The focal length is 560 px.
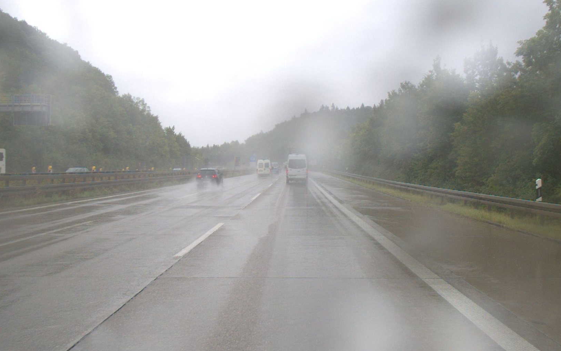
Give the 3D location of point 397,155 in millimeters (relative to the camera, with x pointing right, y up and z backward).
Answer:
(11623, 1892, -54907)

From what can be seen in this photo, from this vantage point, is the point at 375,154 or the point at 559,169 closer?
the point at 559,169

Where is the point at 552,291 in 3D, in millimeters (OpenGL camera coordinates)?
(3463, -1399, -6968)

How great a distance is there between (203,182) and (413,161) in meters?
18.4

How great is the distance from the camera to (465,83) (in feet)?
122

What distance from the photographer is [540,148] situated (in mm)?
22255

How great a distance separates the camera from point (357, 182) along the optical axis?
50018 millimetres

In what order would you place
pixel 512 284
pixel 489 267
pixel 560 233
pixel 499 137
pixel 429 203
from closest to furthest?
pixel 512 284
pixel 489 267
pixel 560 233
pixel 429 203
pixel 499 137

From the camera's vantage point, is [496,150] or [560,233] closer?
[560,233]

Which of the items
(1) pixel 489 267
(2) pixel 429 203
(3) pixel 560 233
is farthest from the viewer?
(2) pixel 429 203

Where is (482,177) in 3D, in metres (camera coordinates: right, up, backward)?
(11.09, -0.10, -30.20)

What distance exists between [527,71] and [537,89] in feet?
4.76

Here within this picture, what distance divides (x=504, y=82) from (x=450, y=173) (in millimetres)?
12451

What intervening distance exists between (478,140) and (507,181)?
14.2ft

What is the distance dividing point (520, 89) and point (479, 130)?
21.1 ft

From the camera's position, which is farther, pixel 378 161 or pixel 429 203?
pixel 378 161

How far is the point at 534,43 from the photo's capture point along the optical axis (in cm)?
2102

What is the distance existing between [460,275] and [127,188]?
29.7m

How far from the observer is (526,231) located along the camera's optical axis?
13.5 m

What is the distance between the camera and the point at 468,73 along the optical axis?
124ft

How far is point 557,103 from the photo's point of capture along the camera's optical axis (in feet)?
74.3

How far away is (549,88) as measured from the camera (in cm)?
2179

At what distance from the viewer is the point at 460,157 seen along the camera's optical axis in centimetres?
3279
